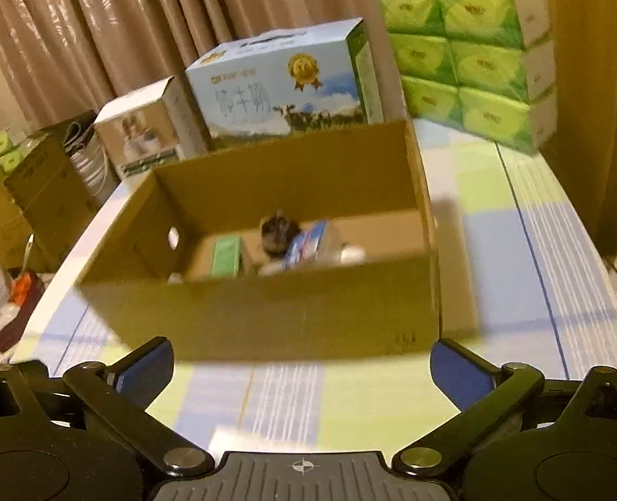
Q: Which sits in front relative to the camera, the surface at x=340, y=208 or the surface at x=119, y=127?
A: the surface at x=340, y=208
Q: Who's farther from the camera here, the surface at x=552, y=389 or the surface at x=597, y=225?
A: the surface at x=597, y=225
Q: Find out if the surface at x=197, y=190 is farther than 90 centimeters from the camera
A: no
Q: Estimate how far from the lens the surface at x=374, y=273 is.
A: ~27.9 centimeters
Q: Find the real distance, not the image one, between the surface at x=340, y=208 and the surface at x=597, y=225.
A: ~69.7 centimeters
